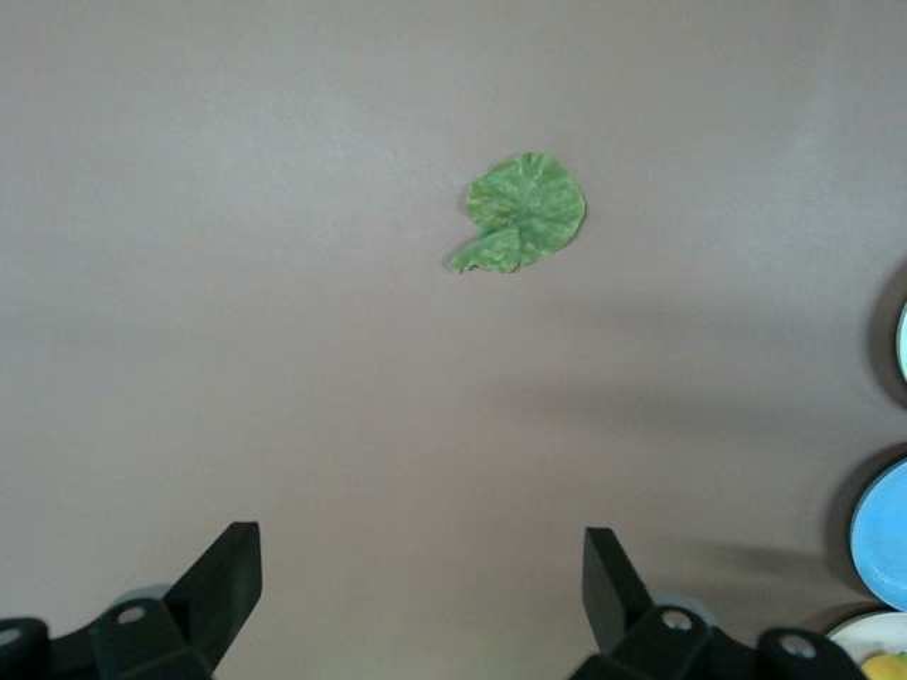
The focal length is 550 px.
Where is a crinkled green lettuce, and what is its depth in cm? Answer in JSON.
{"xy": [527, 206], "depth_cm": 55.4}
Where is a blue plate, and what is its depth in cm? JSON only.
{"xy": [880, 517], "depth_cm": 58.7}
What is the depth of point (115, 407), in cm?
63.3
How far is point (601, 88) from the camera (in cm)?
53.2
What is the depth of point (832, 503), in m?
0.598
